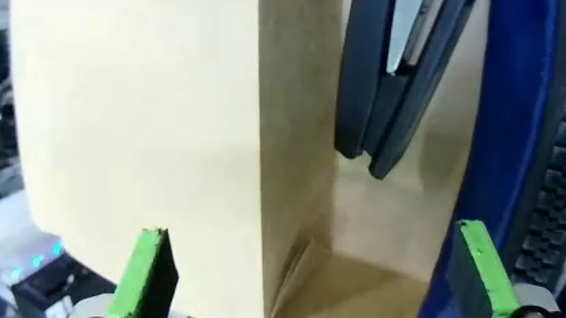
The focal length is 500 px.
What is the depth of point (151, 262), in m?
0.123
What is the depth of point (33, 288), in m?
1.674
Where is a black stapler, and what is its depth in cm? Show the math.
Location: (395, 62)
Edges: (344, 44), (443, 70)
Size in pixels = √((443 − 344)² + (70 − 44)²) = 102 px
Real size ≈ 5.3 cm
Distance = focal length × real size / size in pixels = 500 × 5.3 / 102 = 26.0 cm
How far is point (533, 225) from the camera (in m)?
0.147
